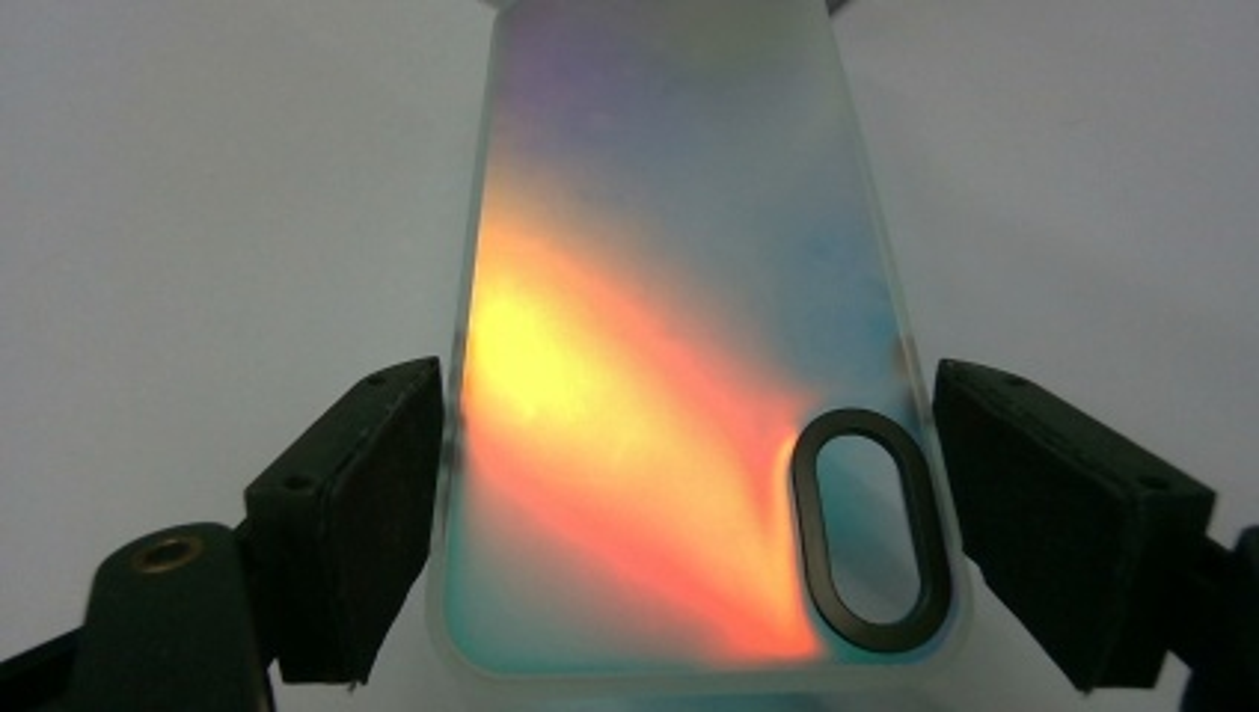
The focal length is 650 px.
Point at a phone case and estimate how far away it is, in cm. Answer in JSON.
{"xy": [696, 490], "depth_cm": 8.0}
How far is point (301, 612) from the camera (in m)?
0.061
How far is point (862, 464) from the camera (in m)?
0.081
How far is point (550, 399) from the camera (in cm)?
8.6
